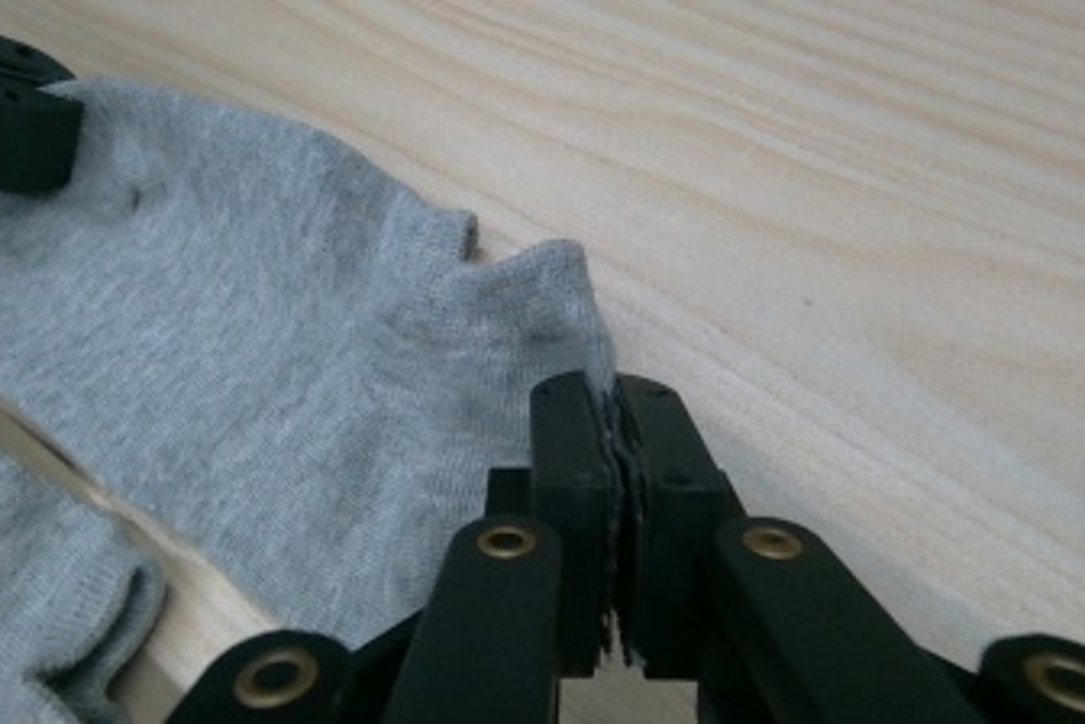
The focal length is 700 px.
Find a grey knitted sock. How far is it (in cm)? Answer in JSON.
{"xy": [227, 308], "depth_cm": 13.3}
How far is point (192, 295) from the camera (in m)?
0.14
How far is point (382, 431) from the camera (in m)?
0.11
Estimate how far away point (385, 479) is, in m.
0.10
